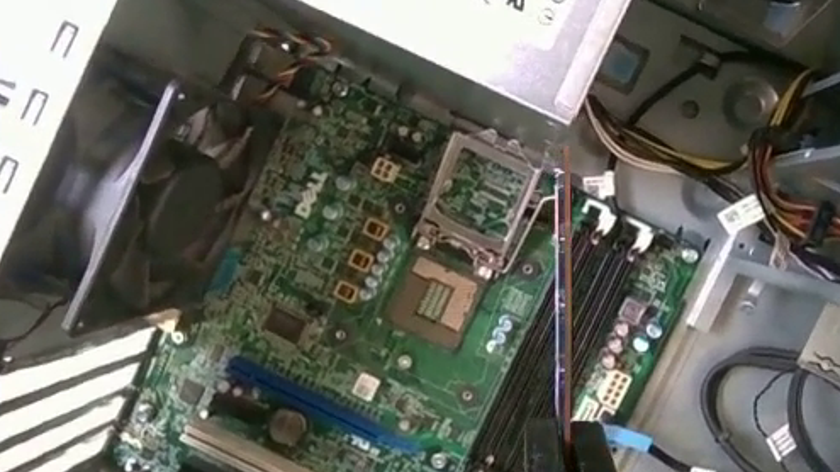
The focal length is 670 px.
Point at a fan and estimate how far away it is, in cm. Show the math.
Position in the image: (156, 160)
Opposite edges: (80, 330), (189, 87)
Apparent span = √((189 - 80)² + (330 - 87)²) = 266 px
Real span ≈ 8.8 cm
Distance from the camera = focal length × real span / apparent span = 670 × 8.8 / 266 = 22.2 cm
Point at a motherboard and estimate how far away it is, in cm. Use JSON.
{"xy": [365, 354], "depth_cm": 35.9}
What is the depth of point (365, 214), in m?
0.355
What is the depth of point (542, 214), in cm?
34.4
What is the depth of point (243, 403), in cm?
35.7
